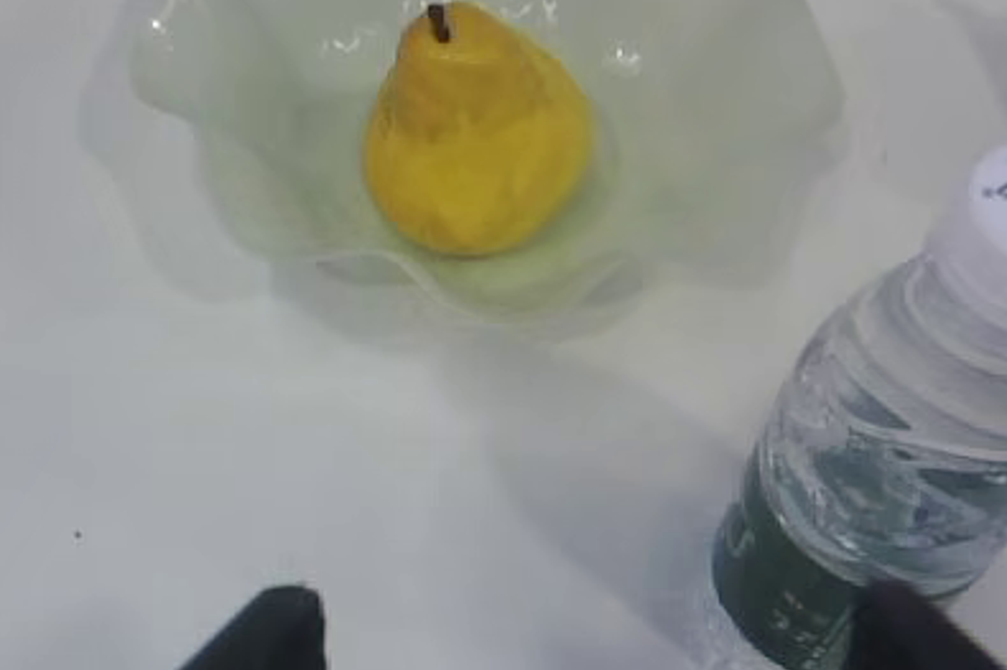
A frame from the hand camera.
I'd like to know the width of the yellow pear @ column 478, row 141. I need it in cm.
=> 6.7 cm
